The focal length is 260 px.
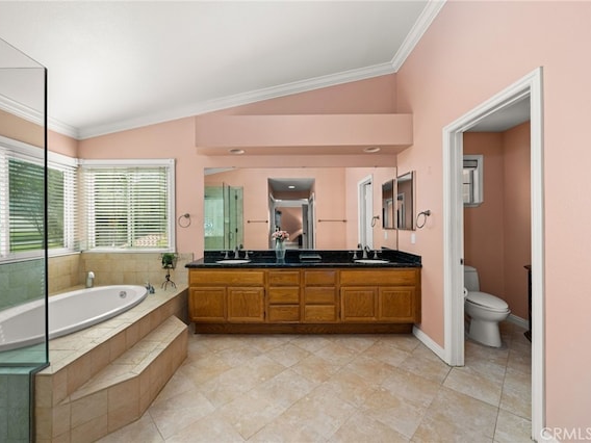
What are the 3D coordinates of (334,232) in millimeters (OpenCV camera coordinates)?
(487, 138, 3279)

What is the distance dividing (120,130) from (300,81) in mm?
2319

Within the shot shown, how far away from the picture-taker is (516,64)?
1.53m

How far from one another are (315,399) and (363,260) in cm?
168

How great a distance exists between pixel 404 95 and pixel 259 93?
1.70 m

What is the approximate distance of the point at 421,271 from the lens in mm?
2688

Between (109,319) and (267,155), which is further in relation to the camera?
(267,155)

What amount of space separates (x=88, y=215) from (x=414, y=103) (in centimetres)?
404

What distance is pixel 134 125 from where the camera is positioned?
10.5 ft

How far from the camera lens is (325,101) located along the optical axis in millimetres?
3255

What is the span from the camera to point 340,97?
3.25 m

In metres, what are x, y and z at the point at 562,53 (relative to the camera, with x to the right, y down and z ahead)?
(1.29, -0.81, 1.28)

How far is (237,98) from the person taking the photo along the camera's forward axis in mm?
3179

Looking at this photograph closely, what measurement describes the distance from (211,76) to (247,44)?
0.60 m

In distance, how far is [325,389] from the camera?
6.20ft

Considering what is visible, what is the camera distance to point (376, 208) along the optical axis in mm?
3245

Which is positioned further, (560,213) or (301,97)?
(301,97)

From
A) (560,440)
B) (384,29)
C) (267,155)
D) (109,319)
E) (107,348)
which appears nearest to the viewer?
(560,440)

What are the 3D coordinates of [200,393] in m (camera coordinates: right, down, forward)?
(-0.68, 1.23, 1.83)

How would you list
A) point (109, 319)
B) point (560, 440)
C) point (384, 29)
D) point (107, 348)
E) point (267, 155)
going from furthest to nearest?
point (267, 155) → point (384, 29) → point (109, 319) → point (107, 348) → point (560, 440)

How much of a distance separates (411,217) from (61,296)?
3749mm

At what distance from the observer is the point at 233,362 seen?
2249 millimetres

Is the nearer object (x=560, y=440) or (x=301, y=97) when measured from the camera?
(x=560, y=440)
